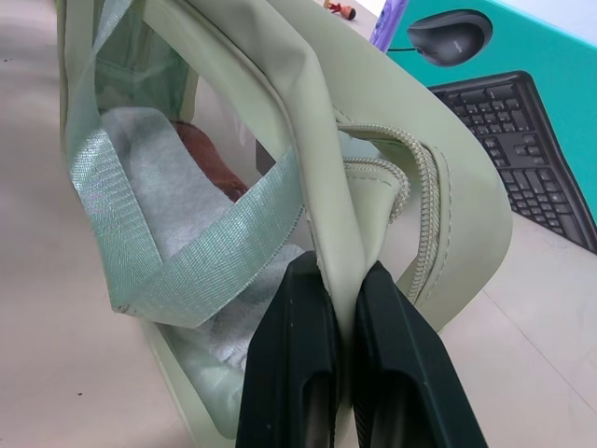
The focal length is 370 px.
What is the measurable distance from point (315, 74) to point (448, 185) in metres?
0.043

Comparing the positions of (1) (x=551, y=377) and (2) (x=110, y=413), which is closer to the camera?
(2) (x=110, y=413)

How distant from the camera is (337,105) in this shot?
4.48 inches

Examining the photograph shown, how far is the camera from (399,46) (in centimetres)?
35.4

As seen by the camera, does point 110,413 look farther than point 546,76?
No

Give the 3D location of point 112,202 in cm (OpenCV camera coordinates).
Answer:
(-7.8, -0.9, 15.9)

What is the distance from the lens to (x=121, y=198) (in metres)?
0.160

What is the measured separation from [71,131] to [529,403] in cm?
30.4

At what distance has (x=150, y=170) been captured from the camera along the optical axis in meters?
0.173

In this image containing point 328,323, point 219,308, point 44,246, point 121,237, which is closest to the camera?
point 328,323

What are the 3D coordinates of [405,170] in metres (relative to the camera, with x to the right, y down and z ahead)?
(0.029, -0.014, 0.097)

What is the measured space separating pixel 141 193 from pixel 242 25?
3.63 inches

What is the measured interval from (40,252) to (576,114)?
430mm

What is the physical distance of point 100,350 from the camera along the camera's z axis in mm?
187

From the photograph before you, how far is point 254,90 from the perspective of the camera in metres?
0.110

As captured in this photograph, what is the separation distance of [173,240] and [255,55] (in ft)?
0.275

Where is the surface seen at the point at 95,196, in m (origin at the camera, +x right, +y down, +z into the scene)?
(-0.086, -0.012, 0.160)

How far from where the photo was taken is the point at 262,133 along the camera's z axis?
10.8cm

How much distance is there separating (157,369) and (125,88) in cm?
14.5

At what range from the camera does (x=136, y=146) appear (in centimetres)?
17.9

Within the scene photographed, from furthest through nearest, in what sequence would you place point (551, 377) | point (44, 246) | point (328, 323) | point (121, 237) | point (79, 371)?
point (551, 377) > point (44, 246) > point (79, 371) > point (121, 237) > point (328, 323)

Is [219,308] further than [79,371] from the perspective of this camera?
No

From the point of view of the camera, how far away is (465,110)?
0.362m
